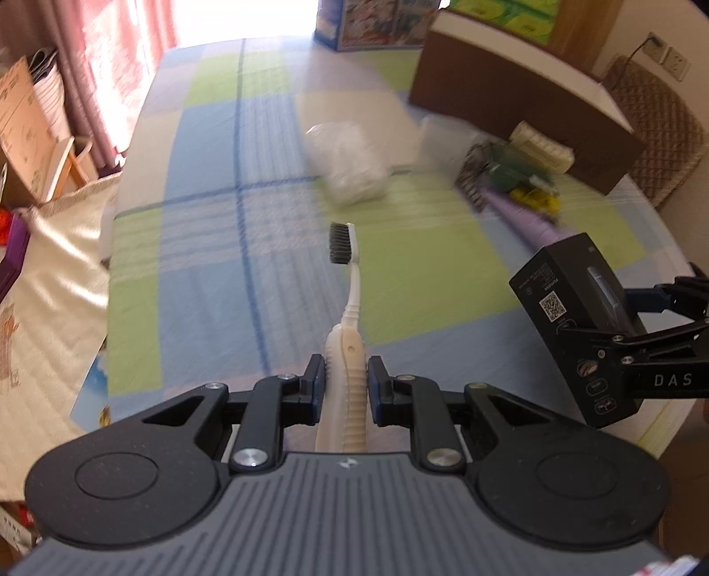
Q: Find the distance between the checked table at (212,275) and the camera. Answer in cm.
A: 24.5 cm.
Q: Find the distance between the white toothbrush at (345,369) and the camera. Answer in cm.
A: 12.9 cm.
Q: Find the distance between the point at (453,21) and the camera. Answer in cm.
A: 44.6 cm.
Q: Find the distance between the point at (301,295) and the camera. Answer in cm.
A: 24.7 cm.
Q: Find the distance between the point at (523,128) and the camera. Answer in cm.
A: 35.2 cm.
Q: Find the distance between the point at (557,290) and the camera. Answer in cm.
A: 18.7 cm.
